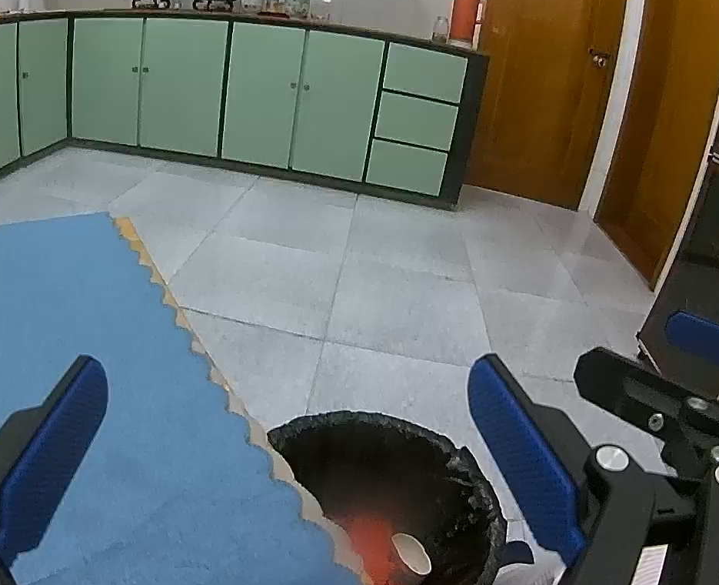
Looking at this photo, is point column 180, row 239 farther from the camera than point column 582, row 25? (Y/N)
N
Point column 374, row 25 is how far from the camera? Roughly is fine. Say it as you would aloud.
Eight feet
What distance separates point column 164, row 401 from the camera? Roughly is fine. Say it as you would aloud.
One foot
How much distance lies between point column 374, row 25 and point column 269, row 101, point to point? Roughly is fine. Say it as you would aloud.
Three feet
Is point column 639, row 244 nearer to the point the photo was taken from than point column 238, row 66? (Y/N)
N
Camera-to-point column 269, row 101 range? Roughly is fine. Say it as you would aloud.
Seven feet
